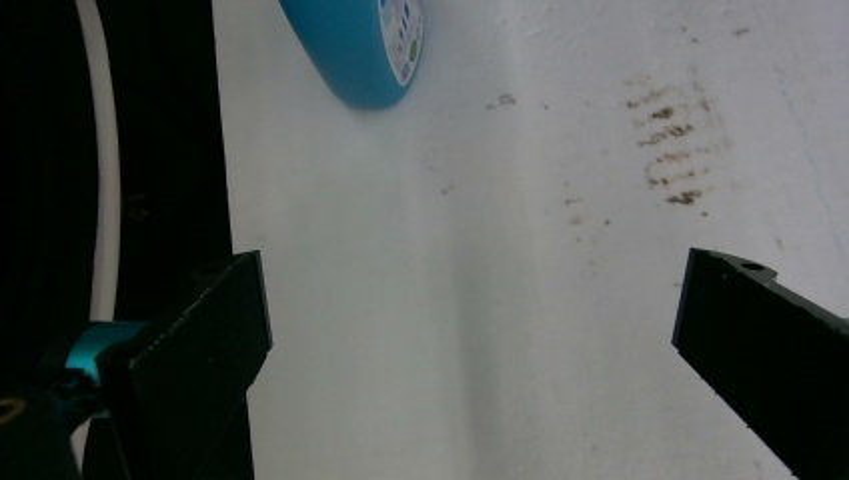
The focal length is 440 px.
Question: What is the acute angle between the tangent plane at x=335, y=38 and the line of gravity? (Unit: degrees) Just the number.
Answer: 15

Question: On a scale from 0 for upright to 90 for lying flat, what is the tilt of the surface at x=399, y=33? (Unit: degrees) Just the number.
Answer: 6

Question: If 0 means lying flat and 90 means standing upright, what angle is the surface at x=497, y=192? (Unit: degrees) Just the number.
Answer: 0

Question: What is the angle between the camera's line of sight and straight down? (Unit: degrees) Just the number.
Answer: 11

